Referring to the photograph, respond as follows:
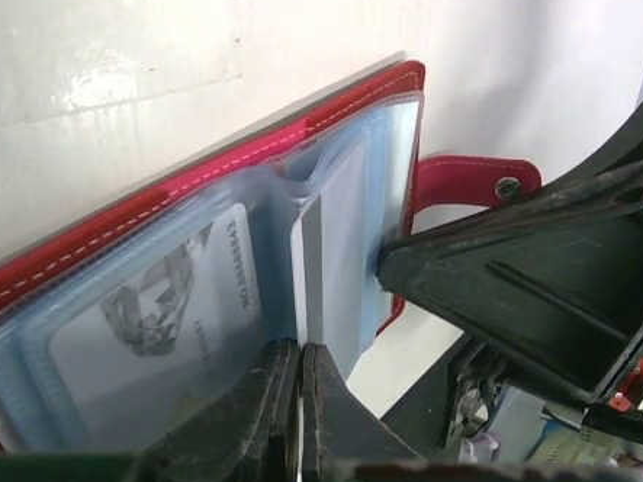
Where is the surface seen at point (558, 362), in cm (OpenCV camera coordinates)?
(7.9, 4.1, 18.7)

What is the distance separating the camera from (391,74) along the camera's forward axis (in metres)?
0.173

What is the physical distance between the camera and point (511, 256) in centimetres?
18.3

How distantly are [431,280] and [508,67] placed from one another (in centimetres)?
12.2

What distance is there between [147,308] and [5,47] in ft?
0.171

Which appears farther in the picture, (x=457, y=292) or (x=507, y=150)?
(x=507, y=150)

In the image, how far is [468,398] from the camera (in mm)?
353

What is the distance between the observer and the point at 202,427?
8.4 centimetres

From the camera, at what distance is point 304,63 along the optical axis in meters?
0.146

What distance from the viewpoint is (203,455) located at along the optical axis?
72 millimetres

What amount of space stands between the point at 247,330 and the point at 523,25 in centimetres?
19.4

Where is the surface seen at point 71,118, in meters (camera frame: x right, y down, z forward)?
(-0.044, -0.021, 0.101)

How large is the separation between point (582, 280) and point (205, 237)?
0.125m

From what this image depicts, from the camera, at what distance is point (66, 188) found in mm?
104

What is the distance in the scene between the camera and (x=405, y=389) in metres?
0.282

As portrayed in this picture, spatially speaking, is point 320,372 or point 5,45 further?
point 320,372

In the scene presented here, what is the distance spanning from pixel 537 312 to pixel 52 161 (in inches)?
5.94

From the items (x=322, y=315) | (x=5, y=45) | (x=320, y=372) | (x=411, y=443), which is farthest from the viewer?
(x=411, y=443)

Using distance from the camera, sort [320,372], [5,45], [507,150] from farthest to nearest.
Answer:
1. [507,150]
2. [320,372]
3. [5,45]

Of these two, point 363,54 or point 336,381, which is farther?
point 363,54

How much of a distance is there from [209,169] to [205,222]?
0.013 metres

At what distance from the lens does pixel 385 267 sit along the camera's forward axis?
18.8 cm

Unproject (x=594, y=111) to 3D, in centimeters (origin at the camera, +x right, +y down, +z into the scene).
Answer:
(19.5, -9.2, 41.2)
